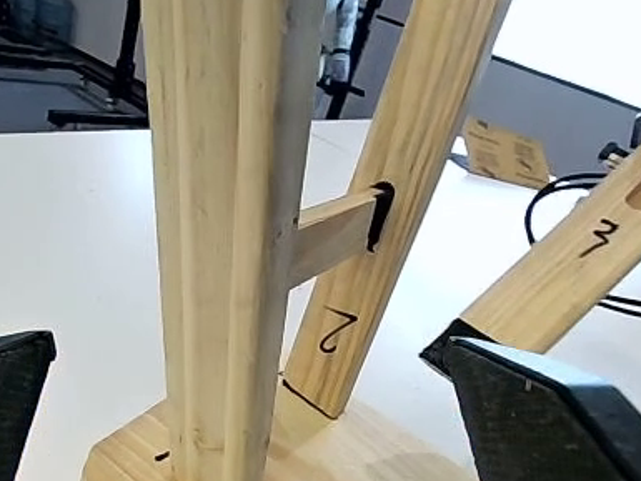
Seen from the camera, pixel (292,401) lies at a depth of 10.3 inches.
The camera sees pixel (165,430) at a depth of 8.3 inches.
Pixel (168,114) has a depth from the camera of 4.5 inches.
